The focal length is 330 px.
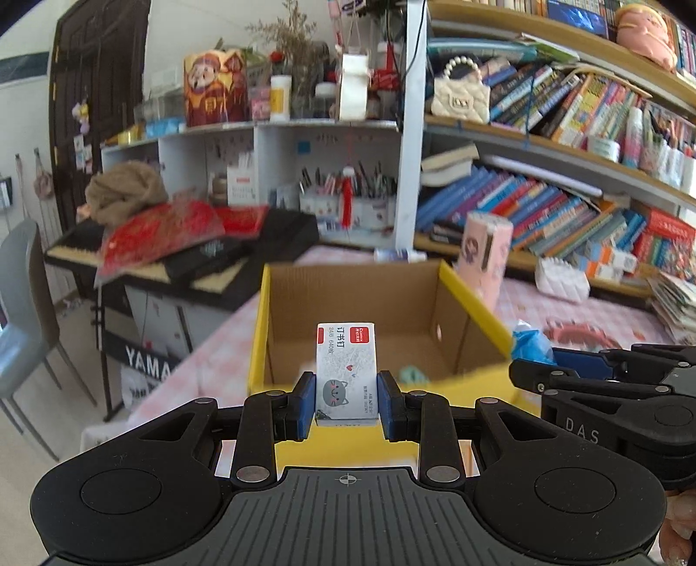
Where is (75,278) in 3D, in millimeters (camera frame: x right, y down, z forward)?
(-2063, -164, 1785)

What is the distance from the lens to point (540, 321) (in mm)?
521

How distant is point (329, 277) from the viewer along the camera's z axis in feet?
1.340

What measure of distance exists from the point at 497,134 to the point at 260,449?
0.728 meters

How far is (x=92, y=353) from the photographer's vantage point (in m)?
1.374

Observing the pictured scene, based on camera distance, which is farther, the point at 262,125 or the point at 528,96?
the point at 262,125

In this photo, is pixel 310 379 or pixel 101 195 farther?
pixel 101 195

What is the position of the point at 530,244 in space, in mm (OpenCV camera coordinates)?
(448, -137, 708)

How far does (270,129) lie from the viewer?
792mm

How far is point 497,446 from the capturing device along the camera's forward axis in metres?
0.069

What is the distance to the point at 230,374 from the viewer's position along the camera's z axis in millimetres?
381

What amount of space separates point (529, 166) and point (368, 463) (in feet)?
2.200

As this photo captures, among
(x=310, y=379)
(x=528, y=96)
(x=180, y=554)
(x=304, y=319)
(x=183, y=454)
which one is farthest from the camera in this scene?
(x=528, y=96)

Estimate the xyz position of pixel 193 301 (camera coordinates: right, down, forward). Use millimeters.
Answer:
(-300, 2, 572)

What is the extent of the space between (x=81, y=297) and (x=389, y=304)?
2496 millimetres

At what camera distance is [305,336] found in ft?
1.462

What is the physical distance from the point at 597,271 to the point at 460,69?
0.561 meters

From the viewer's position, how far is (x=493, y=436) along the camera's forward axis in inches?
2.86

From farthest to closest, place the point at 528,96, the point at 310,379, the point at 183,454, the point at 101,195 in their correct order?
the point at 101,195
the point at 528,96
the point at 310,379
the point at 183,454

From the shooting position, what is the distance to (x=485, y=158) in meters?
0.666

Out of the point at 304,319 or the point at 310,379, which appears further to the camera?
the point at 304,319

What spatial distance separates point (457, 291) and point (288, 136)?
0.779 metres

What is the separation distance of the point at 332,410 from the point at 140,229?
0.833 meters
